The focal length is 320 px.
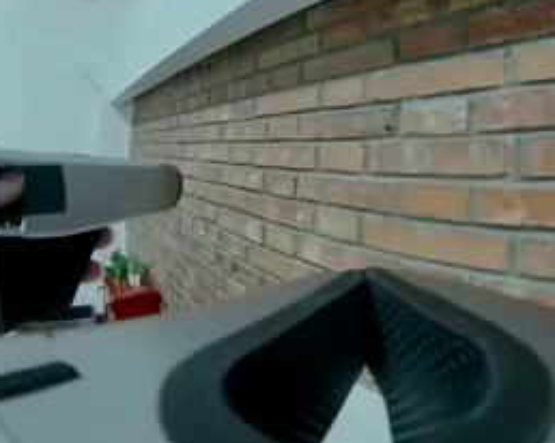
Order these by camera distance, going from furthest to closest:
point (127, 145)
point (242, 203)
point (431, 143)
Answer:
point (127, 145) → point (242, 203) → point (431, 143)

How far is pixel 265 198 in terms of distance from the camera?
741 mm

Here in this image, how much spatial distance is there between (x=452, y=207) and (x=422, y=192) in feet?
0.16

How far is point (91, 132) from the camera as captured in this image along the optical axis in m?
1.95

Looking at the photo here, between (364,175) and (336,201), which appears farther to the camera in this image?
(336,201)

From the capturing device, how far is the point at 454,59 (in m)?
0.34

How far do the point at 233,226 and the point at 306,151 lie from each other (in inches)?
13.51

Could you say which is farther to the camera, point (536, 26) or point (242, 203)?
point (242, 203)

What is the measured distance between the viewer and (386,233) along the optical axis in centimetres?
48.0

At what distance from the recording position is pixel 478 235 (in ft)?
1.18

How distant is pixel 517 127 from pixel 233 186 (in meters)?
0.69

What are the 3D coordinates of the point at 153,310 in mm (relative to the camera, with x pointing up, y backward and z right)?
(-393, -1478, -530)

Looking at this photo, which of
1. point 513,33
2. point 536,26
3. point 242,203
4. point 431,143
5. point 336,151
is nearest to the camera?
point 536,26

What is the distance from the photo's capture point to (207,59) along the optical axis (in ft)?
3.28

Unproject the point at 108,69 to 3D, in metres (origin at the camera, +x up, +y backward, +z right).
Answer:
(0.875, -1.906, -1.125)

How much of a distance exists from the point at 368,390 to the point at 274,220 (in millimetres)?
371

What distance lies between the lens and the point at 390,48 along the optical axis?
0.43 m

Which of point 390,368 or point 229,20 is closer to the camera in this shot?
point 390,368

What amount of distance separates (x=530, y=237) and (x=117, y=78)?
2013 mm

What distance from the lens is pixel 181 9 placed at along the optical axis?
0.82m

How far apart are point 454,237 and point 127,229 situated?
1971mm

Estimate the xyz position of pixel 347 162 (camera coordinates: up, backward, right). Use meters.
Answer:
(0.095, -0.530, 0.114)

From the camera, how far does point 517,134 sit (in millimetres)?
300
